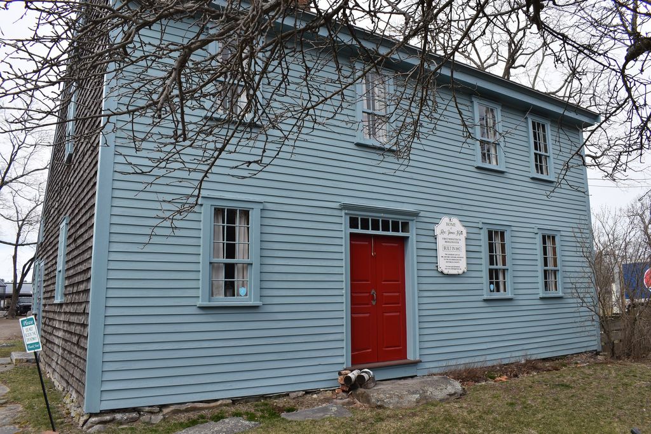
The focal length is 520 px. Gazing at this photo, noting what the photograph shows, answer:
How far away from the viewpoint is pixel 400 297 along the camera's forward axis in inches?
373

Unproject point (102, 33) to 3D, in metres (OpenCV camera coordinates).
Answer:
(-1.70, -1.40, 3.93)

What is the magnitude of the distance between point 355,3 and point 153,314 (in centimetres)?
471

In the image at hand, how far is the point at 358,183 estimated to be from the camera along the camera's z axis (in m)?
9.14

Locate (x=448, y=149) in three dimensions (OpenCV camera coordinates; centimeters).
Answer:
(252, -138, 1061)

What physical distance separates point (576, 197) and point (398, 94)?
6205mm

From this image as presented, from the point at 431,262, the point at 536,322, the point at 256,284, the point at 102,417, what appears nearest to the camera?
the point at 102,417

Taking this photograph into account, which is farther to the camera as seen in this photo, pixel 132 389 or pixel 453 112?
pixel 453 112

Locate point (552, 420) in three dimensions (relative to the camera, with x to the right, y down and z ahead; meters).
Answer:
(2.94, 2.64, 6.68)

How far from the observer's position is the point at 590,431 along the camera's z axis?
20.5ft

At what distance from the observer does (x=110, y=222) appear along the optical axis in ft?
22.4

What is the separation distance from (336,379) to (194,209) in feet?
11.5

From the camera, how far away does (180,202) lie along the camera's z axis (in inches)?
282

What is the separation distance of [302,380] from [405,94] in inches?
225

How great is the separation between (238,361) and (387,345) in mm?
2917

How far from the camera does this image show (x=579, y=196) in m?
13.4

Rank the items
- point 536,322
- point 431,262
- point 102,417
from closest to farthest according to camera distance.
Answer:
point 102,417
point 431,262
point 536,322

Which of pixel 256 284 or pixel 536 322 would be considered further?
pixel 536 322

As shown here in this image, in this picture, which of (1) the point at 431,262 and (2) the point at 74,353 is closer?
(2) the point at 74,353

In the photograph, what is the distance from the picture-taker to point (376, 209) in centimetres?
919

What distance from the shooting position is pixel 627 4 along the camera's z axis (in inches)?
197

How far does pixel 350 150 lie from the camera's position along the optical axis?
29.9 feet

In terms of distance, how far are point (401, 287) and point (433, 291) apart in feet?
2.35
